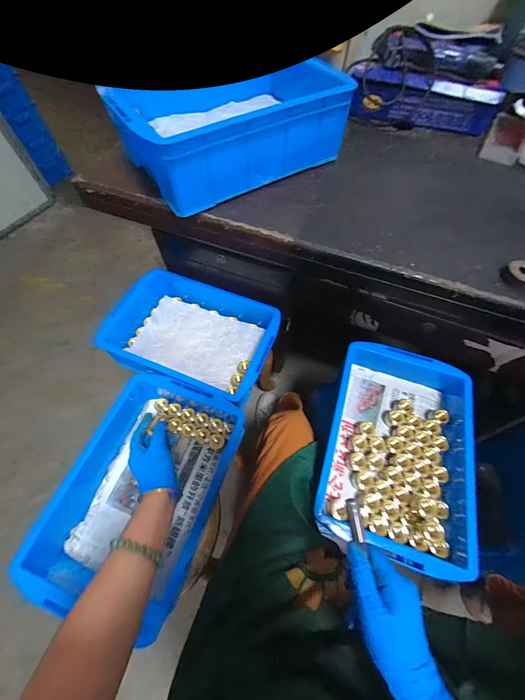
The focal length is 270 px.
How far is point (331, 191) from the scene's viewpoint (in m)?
0.47

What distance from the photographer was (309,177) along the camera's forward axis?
0.49 meters

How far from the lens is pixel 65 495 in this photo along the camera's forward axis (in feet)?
1.51

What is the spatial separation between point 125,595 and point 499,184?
0.81m

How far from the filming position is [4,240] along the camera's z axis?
1.41 meters

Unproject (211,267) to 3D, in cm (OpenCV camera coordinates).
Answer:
(-11.7, -18.9, 62.6)

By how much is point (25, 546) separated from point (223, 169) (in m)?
0.63

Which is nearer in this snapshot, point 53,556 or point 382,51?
point 53,556

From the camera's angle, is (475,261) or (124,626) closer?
(124,626)

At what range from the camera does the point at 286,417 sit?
53.5 cm

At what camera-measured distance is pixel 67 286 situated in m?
1.34

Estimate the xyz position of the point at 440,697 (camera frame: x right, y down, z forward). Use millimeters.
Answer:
(151, 294, 232)

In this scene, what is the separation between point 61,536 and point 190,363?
375mm

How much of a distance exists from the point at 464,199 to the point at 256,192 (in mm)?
362

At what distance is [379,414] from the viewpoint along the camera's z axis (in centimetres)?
57.1

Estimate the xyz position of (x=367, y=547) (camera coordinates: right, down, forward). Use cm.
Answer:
(11.3, 21.3, 29.5)

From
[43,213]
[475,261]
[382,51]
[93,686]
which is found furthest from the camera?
[43,213]

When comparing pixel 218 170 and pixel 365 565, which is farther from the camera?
pixel 218 170

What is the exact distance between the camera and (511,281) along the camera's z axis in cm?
37.2

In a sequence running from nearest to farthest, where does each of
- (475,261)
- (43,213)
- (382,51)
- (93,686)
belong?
(93,686) < (475,261) < (382,51) < (43,213)

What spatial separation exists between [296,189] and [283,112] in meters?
0.10

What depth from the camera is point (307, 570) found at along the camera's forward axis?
0.39 m

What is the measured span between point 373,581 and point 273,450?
0.25 m
